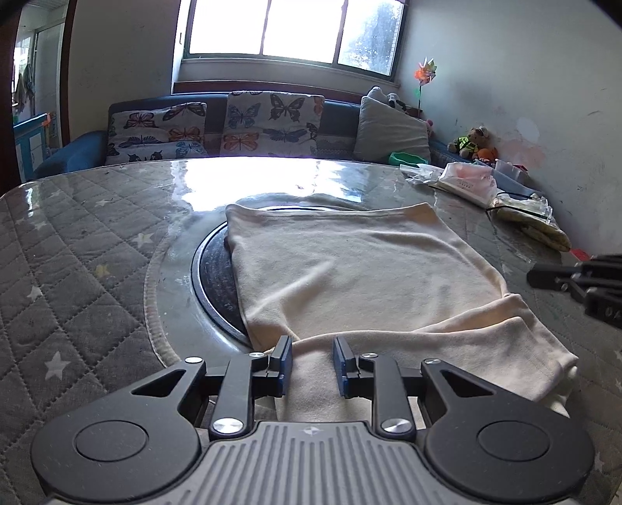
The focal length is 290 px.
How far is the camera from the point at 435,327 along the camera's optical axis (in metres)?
0.214

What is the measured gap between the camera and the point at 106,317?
178 mm

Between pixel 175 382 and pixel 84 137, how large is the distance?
180.2cm

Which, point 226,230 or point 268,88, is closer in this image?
point 226,230

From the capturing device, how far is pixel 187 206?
32.9 cm

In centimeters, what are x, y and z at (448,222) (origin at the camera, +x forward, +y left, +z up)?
(41.4, -21.1, 8.0)

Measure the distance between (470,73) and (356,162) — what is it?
6.608 feet

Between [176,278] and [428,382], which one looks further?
[176,278]

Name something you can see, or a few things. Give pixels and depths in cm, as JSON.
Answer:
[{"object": "cream garment", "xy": [350, 268], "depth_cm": 27.4}, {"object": "quilted star-print table cover", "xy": [78, 241], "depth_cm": 24.2}, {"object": "dark round inset", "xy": [216, 268], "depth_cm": 25.0}]

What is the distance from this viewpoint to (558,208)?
1239mm

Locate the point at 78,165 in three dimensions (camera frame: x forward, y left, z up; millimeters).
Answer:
(944, 1096, 503)

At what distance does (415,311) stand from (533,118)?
1.970m

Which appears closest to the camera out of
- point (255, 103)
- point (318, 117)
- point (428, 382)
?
point (428, 382)

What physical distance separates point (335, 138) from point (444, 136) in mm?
994

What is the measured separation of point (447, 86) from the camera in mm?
1860

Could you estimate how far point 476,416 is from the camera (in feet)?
0.189

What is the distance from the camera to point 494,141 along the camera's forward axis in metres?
1.605

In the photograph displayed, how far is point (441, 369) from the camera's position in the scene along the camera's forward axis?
87 millimetres
